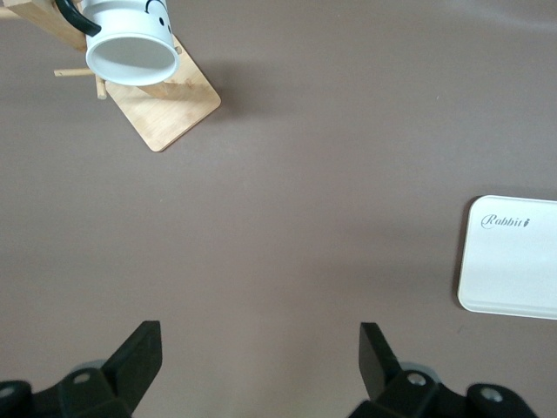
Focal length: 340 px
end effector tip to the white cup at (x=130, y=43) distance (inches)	12.4
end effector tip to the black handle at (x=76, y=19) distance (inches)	12.7
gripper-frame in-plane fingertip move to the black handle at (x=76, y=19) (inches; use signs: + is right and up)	-6.9, 8.8
